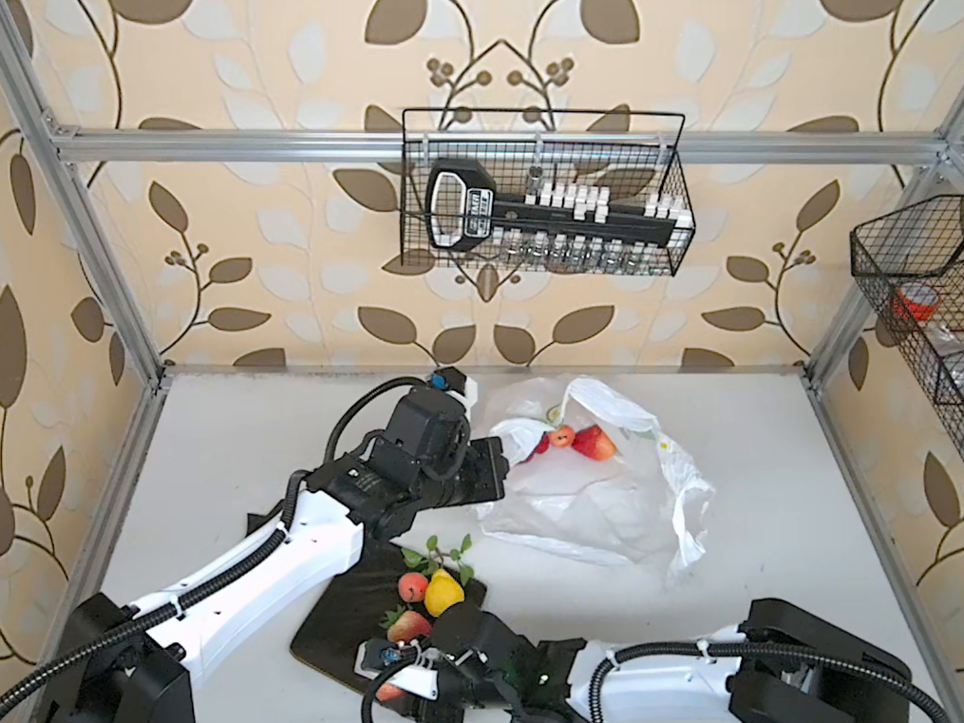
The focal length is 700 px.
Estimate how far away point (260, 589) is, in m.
0.498
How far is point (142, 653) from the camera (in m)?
0.469
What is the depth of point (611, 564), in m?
0.874
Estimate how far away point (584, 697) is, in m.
0.607
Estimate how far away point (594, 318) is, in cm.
118.0
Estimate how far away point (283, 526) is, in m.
0.526
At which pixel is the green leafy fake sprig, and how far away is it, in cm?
(430, 561), 96.7 cm
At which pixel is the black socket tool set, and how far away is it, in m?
(567, 222), 0.847 m
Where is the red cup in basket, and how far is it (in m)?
(916, 300), 0.893 m
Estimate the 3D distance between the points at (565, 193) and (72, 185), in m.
0.685
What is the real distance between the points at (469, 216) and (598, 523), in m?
0.470
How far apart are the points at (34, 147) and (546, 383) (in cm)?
75.5
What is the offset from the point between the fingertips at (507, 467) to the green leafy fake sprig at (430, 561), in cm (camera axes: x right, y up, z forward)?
-9.2, -13.4, 14.9
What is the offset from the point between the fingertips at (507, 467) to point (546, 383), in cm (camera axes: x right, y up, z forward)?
7.1, 11.3, 17.1
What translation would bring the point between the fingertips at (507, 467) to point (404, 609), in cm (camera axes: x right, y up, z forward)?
-12.5, -18.5, 7.9
